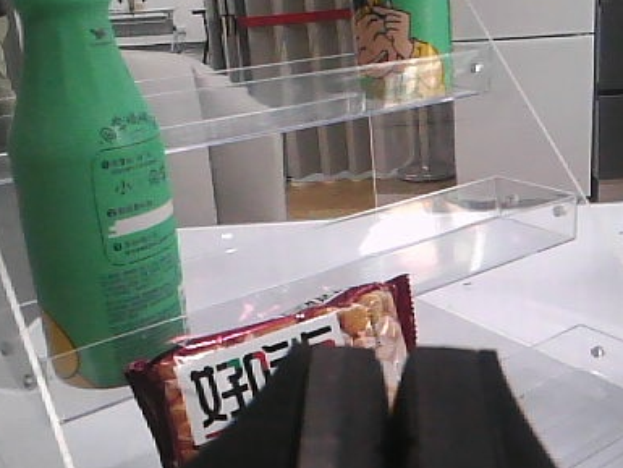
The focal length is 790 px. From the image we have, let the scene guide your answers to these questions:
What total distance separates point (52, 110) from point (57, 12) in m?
0.041

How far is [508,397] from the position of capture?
9.8cm

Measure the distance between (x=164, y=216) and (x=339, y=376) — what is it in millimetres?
282

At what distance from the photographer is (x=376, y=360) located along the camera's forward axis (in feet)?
0.364

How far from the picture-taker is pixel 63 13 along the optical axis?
343mm

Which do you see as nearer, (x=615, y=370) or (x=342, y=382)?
(x=342, y=382)

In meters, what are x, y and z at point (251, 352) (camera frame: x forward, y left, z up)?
(0.356, 0.026, -0.052)

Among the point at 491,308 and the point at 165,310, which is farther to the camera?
the point at 491,308

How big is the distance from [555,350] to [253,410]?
1.716ft

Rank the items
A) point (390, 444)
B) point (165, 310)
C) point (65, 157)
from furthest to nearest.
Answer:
point (165, 310), point (65, 157), point (390, 444)

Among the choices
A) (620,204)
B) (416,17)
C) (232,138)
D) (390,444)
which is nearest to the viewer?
(390,444)

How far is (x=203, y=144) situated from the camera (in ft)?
1.485

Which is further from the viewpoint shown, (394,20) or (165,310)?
(394,20)

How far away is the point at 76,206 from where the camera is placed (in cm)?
35.3

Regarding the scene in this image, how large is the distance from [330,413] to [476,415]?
1.7 centimetres

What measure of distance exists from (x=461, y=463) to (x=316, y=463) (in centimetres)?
1.6

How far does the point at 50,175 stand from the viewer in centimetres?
35.2

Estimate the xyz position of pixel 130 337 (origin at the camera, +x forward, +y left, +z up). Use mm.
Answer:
(366, 80, -46)

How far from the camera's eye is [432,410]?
0.307 feet

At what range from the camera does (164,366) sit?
0.341m

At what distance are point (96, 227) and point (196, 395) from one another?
8.5 cm

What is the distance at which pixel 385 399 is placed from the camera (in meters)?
0.103

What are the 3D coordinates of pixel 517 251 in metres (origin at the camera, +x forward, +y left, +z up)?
(0.500, -0.132, -0.012)
